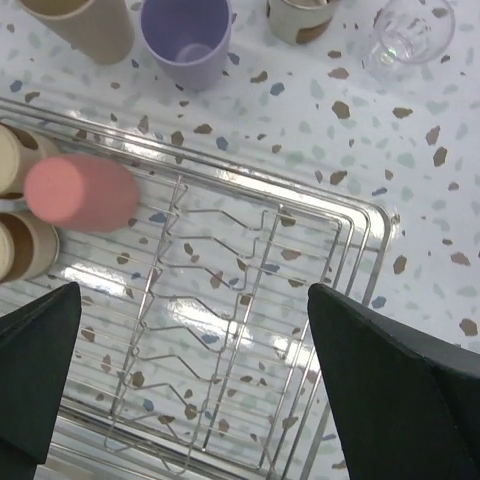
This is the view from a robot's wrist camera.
If this photo were rotated 90 degrees counterclockwise, would the pink cup at <81, 192> be above or below the tan cup at <296, 20>?
Answer:
below
Moving leftward in the image from the pink cup at <81, 192>, is the gripper heading toward or away from the tan cup at <296, 20>?
Answer:
away from
